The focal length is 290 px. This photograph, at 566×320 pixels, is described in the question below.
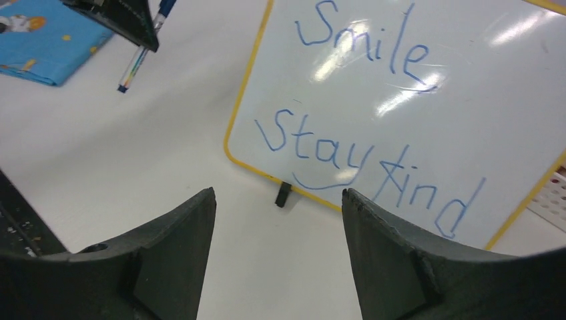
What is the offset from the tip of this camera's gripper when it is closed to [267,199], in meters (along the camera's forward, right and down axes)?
(0.238, -0.017, 0.034)

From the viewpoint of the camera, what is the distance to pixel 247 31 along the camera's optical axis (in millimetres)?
565

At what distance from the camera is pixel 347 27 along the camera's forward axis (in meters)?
0.300

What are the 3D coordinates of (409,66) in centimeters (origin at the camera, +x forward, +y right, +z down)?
(29.8, 13.3, -9.8)

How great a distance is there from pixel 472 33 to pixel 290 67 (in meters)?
0.183

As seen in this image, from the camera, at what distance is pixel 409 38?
29.0 cm

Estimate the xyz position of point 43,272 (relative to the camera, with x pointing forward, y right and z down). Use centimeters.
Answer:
(4.4, -3.7, 1.7)

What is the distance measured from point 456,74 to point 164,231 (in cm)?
31.4

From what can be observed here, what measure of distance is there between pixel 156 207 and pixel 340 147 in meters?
0.240

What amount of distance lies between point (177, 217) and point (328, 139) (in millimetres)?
261

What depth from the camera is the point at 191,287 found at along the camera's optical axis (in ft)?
0.349

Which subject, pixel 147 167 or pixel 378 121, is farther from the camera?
pixel 147 167

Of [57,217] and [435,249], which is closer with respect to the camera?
[435,249]

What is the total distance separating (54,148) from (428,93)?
1.537 ft

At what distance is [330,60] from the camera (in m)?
0.314

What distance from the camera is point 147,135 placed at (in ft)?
1.351

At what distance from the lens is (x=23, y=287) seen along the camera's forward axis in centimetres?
4.1

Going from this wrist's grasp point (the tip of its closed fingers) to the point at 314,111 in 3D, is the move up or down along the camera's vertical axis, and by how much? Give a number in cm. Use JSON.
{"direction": "up", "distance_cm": 7.5}

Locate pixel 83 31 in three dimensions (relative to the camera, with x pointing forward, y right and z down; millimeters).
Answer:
(478, -332, -218)

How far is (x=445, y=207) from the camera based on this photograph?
0.334m

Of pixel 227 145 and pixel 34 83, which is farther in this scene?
pixel 34 83

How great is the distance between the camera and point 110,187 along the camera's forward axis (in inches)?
14.39

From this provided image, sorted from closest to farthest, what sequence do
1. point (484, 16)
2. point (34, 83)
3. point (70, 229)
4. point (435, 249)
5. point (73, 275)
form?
point (73, 275), point (435, 249), point (484, 16), point (70, 229), point (34, 83)

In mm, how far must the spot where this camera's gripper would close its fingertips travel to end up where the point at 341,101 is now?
206

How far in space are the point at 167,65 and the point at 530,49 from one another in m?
0.482

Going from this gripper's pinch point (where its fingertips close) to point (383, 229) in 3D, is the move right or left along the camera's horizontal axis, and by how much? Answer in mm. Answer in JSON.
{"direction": "right", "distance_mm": 34}

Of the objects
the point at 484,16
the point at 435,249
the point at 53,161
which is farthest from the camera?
the point at 53,161
